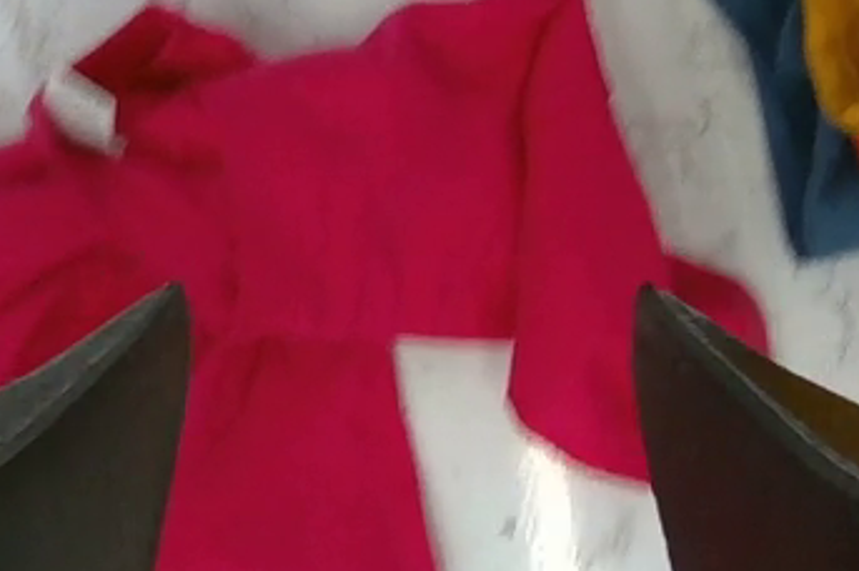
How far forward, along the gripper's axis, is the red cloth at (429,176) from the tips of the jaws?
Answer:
Something like 12.3 cm.
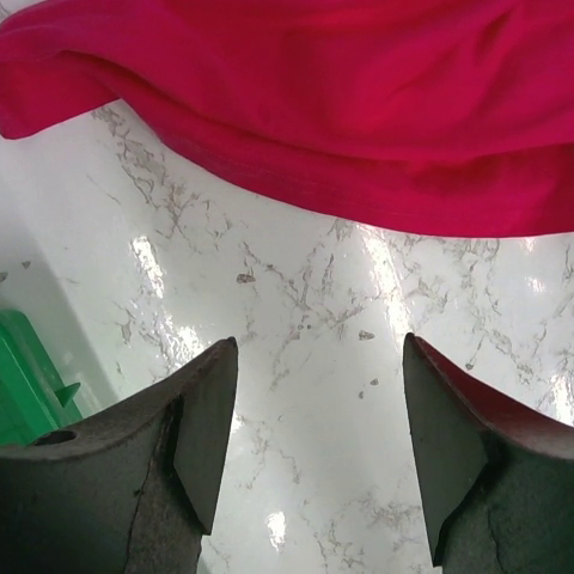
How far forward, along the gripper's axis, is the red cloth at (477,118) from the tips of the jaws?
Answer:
Something like 17.0 cm.
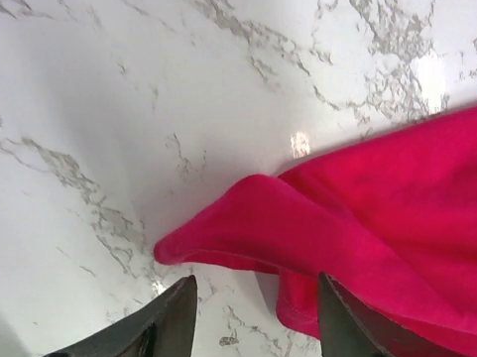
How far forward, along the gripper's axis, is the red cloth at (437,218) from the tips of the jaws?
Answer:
Something like 6.0 cm.
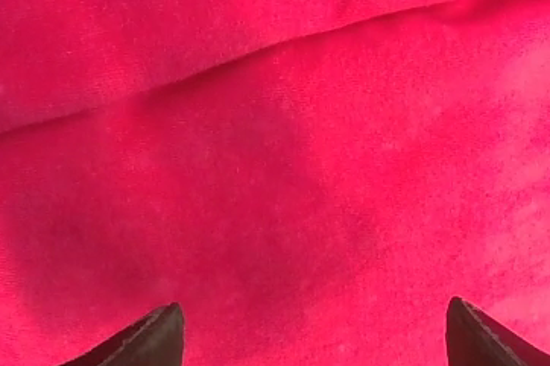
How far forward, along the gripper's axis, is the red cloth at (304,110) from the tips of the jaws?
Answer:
Something like 3.8 cm.
